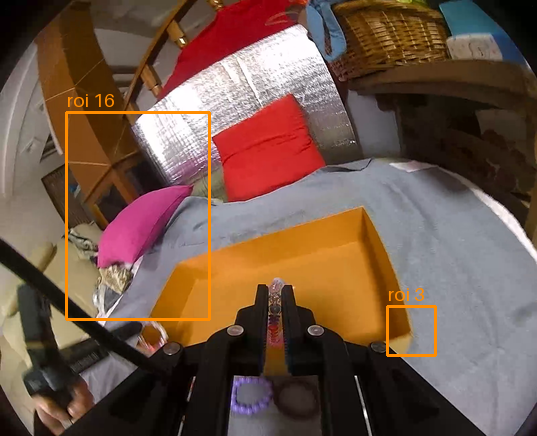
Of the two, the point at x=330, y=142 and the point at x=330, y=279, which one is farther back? The point at x=330, y=142, I'd say.
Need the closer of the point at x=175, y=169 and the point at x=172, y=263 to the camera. The point at x=172, y=263 is closer to the camera.
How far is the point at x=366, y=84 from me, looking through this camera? That's 487 mm.
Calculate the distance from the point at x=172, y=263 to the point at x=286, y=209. ~366 mm
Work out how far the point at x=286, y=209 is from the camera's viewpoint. 514 mm.
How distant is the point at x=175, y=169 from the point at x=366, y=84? 971 mm or so.
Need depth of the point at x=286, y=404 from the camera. About 165 mm from the camera.
